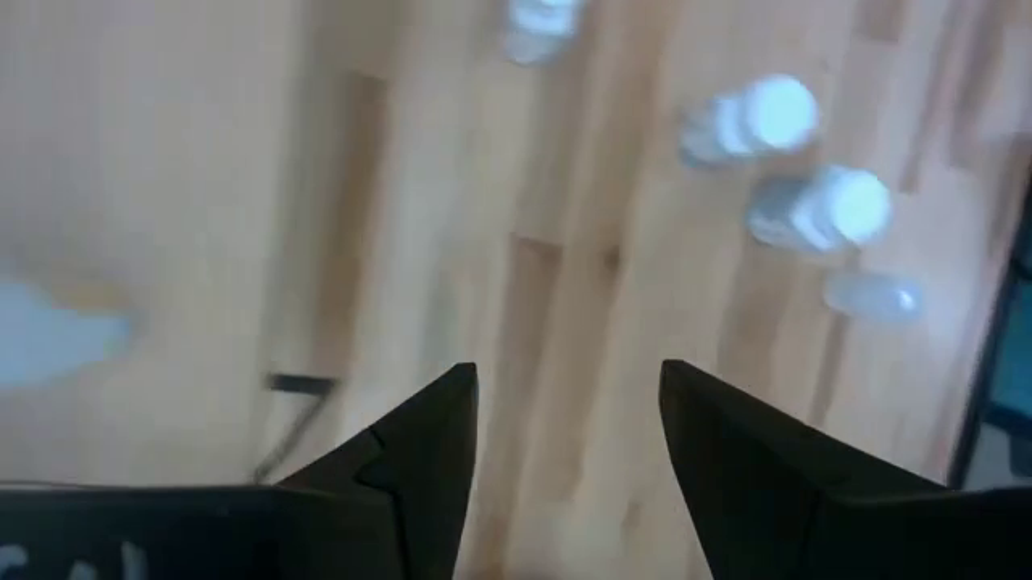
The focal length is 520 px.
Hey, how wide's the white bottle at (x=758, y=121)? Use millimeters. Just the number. 39
